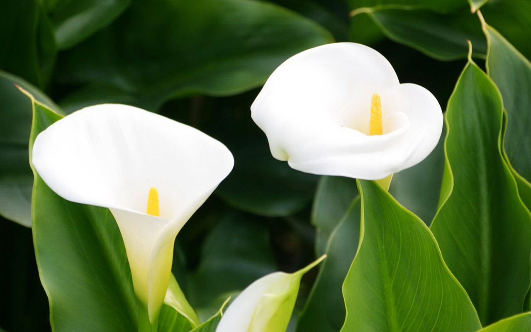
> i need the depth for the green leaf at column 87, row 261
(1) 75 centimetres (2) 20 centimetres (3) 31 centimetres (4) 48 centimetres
4
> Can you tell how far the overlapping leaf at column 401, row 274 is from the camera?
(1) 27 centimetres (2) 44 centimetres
2
